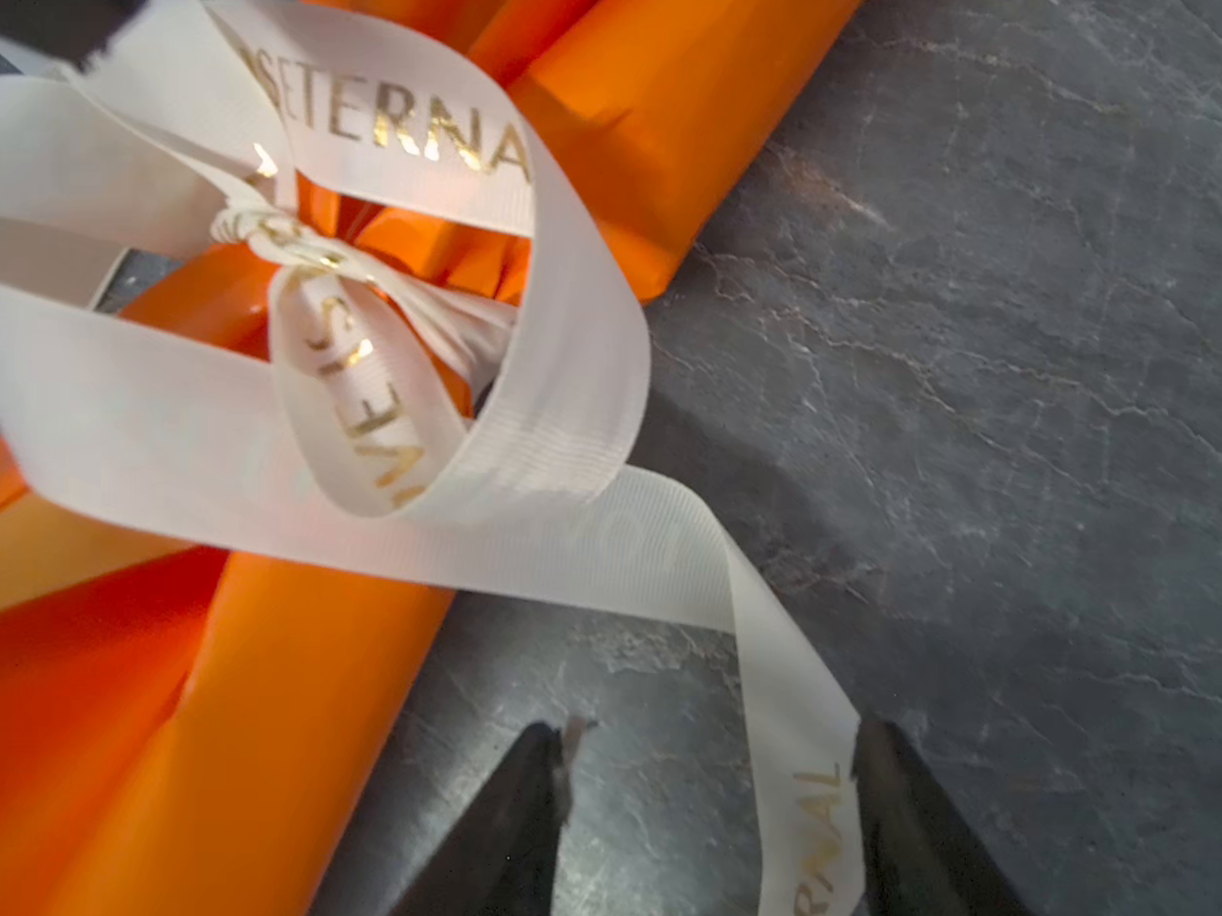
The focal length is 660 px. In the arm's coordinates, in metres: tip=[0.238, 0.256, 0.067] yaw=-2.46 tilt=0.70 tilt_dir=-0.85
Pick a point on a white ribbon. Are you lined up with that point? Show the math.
White ribbon: pixel (14, 231)
Spot straight below the gripper: (708, 684)
Offset right in the image ≈ -0.112 m
Offset up in the image ≈ 0.075 m
Image right, in the arm's axes = (cos(yaw), sin(yaw)) = (cos(-2.46), sin(-2.46)) = (-0.777, -0.630)
Image up, in the arm's axes = (-sin(yaw), cos(yaw)) = (0.630, -0.777)
Move = offset right × image right + offset up × image up = -0.112 × (-0.777, -0.630) + 0.075 × (0.630, -0.777) = (0.134, 0.012) m
New position = tip + move = (0.238, 0.256) + (0.134, 0.012) = (0.372, 0.268) m
Distance to move = √(0.134² + 0.012²) = 0.135 m
Lined up (within 0.02 m)? 0.135 ≥ 0.02, so no
